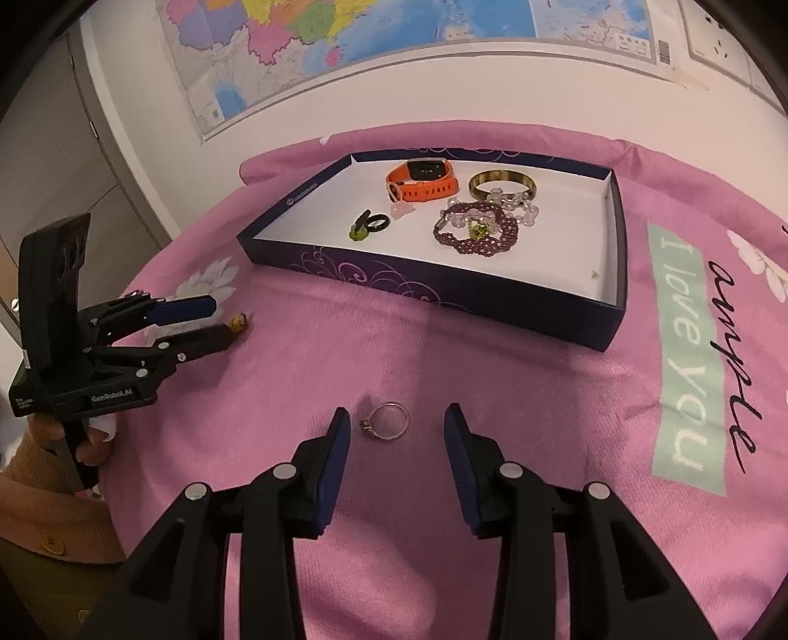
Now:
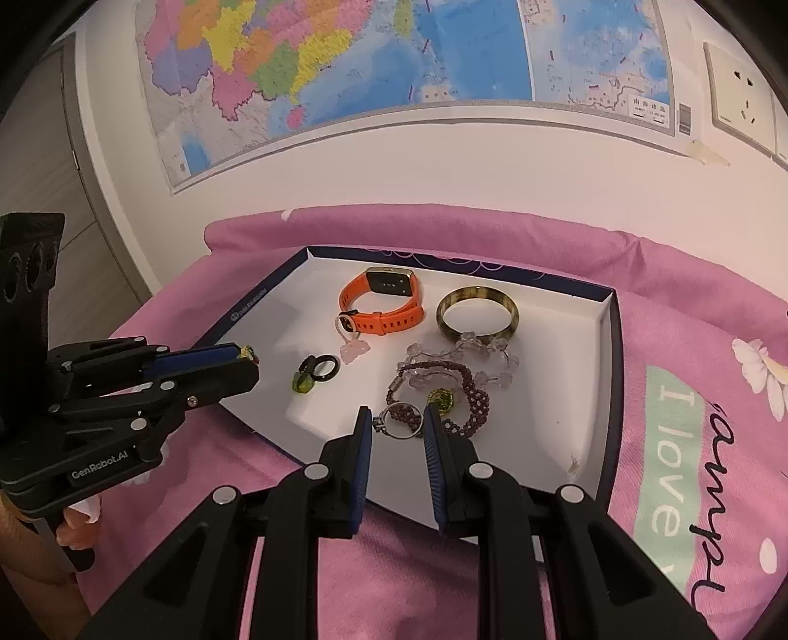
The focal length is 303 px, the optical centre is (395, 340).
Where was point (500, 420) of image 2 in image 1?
[528, 244]
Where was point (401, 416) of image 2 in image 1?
[447, 242]
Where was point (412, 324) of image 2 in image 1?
[449, 192]
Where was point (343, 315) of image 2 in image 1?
[392, 184]
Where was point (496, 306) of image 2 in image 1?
[517, 184]
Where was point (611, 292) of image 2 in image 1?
[610, 171]
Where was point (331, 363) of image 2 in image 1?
[383, 219]
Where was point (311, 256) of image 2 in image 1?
[354, 161]
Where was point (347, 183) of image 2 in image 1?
[382, 108]
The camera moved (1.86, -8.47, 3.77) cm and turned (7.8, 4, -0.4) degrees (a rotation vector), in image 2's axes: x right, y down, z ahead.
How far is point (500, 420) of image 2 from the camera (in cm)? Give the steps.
Match in image 1: (528, 244)
Lens distortion: too large to triangulate
Depth ≈ 16.1 cm
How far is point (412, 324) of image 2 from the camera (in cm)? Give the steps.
Match in image 1: (449, 192)
Lens distortion: too large to triangulate
Depth ≈ 22.3 cm
